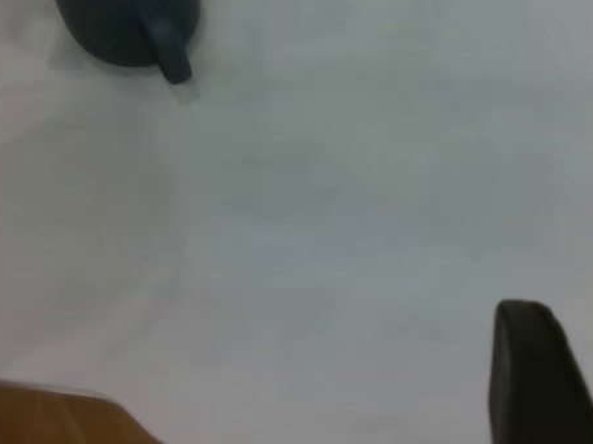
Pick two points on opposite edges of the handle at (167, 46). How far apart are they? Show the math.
Actual size ≈ 5.4 cm
Endpoints: (152, 9), (183, 82)
Size in the image = √((183 − 152)² + (82 − 9)²) = 79 px
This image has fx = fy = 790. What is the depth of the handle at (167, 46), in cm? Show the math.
Depth = focal length × actual size ÷ size in the image = 790 × 5.4 ÷ 79 = 54.0 cm
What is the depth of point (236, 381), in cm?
46.1
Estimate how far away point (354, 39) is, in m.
0.582
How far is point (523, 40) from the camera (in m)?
0.581
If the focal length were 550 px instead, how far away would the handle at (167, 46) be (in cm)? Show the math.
Depth = focal length × actual size ÷ size in the image = 550 × 5.4 ÷ 79 = 37.6 cm
